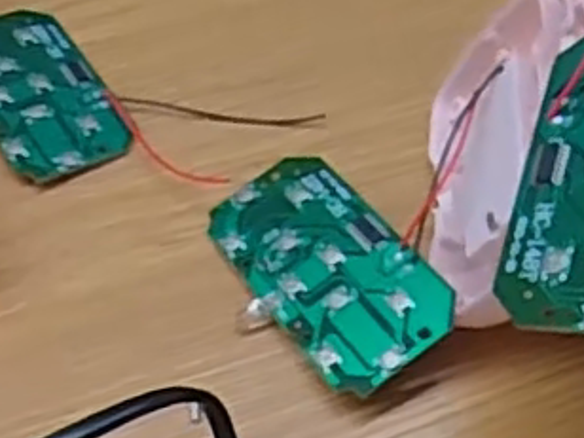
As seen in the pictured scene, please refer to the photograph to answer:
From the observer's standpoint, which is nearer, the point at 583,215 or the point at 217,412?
the point at 583,215

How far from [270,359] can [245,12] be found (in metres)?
0.13

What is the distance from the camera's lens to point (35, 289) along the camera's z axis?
287 millimetres

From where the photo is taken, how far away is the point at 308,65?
33.4cm

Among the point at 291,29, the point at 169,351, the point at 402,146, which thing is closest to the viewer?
the point at 169,351

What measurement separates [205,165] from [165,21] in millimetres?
65

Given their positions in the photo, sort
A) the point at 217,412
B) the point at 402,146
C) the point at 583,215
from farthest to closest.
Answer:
1. the point at 402,146
2. the point at 217,412
3. the point at 583,215

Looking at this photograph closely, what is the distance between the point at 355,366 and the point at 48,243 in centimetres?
9.4

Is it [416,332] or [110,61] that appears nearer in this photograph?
[416,332]

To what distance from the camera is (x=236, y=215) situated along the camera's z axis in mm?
295

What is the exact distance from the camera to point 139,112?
326mm

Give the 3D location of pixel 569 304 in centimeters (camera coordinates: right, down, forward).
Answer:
(5.3, 1.6, 20.4)

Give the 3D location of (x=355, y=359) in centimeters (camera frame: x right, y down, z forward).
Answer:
(1.5, 3.3, 25.9)

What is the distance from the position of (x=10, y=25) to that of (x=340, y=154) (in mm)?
118

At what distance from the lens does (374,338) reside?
0.855 ft

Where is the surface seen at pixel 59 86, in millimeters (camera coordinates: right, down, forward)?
(-70, -40, 330)

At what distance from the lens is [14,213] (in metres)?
0.30

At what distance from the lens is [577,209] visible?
0.21 m

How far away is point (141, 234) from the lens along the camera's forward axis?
0.30 metres

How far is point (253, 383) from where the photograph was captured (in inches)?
10.46

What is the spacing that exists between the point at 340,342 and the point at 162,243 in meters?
0.06

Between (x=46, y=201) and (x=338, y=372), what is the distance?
0.10 metres
